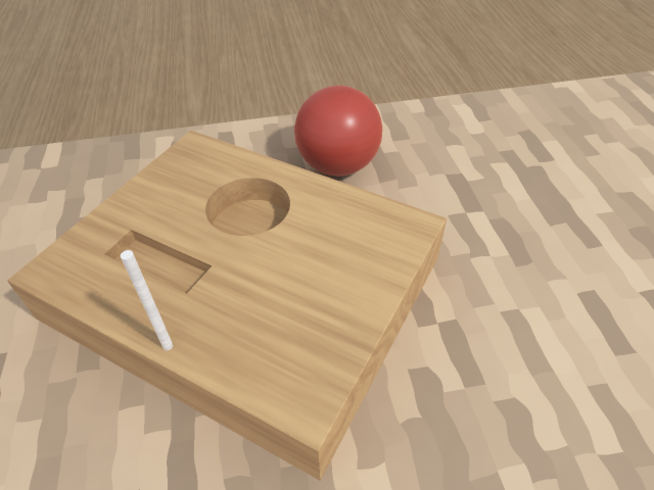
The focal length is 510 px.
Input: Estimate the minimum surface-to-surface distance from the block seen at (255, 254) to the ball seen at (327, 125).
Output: approximately 1.9cm
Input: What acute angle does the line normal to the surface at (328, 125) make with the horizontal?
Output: approximately 41 degrees
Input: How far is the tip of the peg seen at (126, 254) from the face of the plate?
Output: approximately 5.9cm
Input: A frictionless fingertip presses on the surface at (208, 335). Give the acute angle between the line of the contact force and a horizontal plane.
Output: approximately 90 degrees
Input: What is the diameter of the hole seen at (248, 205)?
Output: approximately 4.6cm
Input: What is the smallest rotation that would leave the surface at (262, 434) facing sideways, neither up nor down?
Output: approximately 0 degrees
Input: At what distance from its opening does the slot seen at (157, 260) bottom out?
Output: approximately 0.8cm
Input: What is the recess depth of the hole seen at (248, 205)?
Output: approximately 1.7cm
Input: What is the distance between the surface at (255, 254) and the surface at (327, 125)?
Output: approximately 9.7cm
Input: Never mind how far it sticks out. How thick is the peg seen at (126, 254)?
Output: approximately 0.4cm
